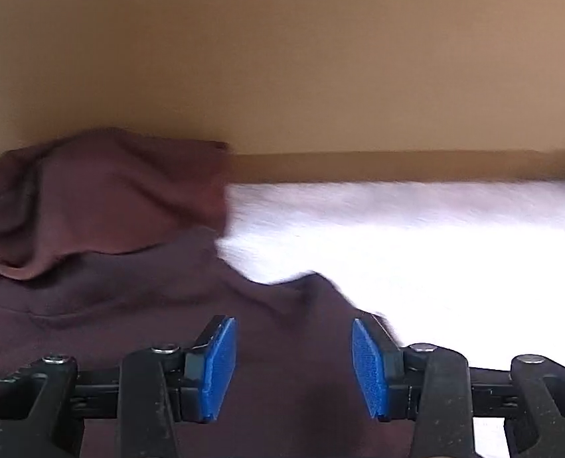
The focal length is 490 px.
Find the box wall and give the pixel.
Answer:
(284, 10)

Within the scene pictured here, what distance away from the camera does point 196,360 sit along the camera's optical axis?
0.328ft

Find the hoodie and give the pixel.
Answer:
(111, 303)

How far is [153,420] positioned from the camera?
0.072 meters

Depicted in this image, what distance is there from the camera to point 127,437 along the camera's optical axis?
0.067 meters

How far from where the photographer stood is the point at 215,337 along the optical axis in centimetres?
11.4

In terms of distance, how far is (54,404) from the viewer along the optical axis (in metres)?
0.074

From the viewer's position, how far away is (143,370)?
0.294ft

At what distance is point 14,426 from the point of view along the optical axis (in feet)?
0.209

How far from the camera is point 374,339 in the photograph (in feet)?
0.371

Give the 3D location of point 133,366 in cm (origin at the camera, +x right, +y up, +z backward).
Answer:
(-2.9, -2.7, -9.1)
